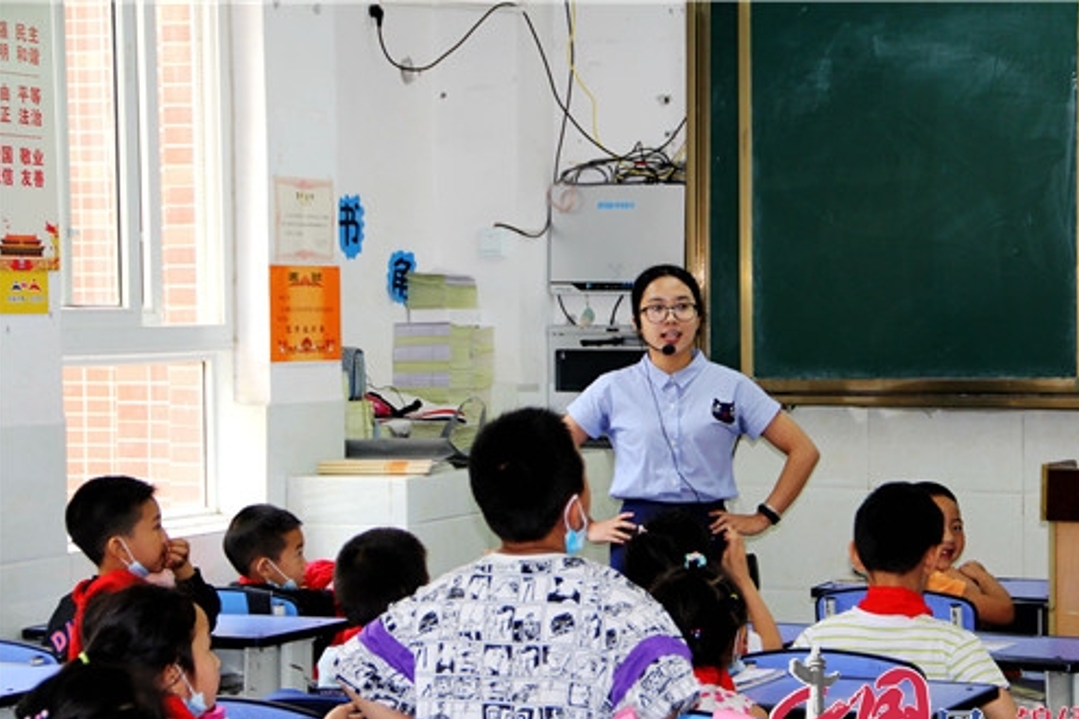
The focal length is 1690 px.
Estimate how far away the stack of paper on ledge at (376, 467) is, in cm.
582.0
